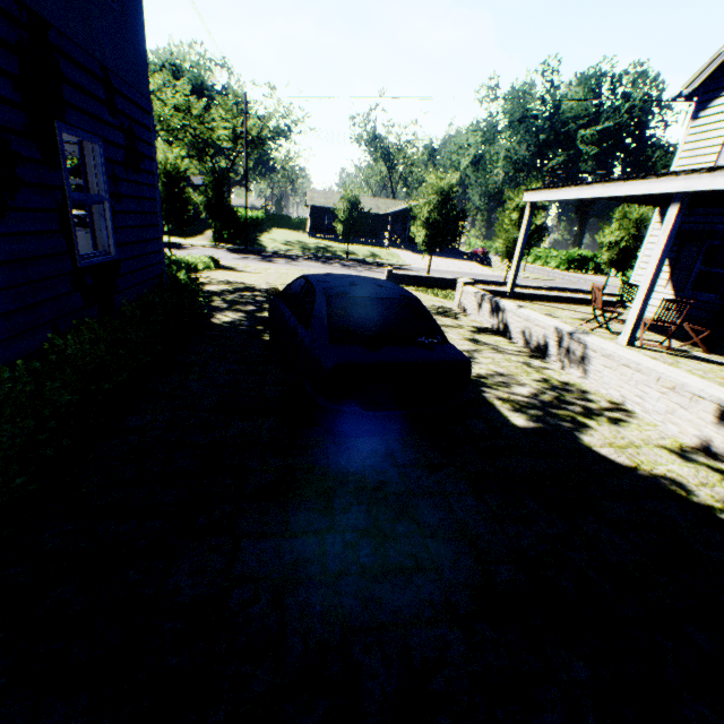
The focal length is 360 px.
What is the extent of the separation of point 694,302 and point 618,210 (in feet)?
65.3

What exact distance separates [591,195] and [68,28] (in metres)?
10.2

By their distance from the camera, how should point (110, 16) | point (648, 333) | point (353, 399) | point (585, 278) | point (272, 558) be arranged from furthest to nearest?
point (585, 278), point (648, 333), point (110, 16), point (353, 399), point (272, 558)

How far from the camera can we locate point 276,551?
2740 mm

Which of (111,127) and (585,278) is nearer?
(111,127)

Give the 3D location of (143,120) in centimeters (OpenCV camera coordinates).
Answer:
(-375, -413, 620)

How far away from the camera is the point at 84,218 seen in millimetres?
28781

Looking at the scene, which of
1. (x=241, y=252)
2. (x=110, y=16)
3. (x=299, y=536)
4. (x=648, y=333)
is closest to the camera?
(x=299, y=536)

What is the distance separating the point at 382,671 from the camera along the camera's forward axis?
6.82 feet

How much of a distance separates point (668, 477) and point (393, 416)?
3402mm

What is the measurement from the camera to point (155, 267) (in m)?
7.04

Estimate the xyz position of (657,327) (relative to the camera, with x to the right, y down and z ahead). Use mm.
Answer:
(8734, -1019, 10688)

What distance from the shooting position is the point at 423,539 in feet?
9.86

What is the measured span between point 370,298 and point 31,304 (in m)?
3.61

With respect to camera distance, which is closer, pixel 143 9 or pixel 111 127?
pixel 111 127

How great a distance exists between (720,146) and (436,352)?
1346 centimetres

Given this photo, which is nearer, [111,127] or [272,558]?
[272,558]

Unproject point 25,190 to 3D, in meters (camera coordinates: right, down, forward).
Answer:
(-3.36, -1.71, 3.61)

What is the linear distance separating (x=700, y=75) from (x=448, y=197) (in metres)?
14.0

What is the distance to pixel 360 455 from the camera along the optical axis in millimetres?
3996

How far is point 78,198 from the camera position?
4.47 m

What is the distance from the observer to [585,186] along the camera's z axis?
29.9 ft

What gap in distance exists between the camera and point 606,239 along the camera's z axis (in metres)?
26.8
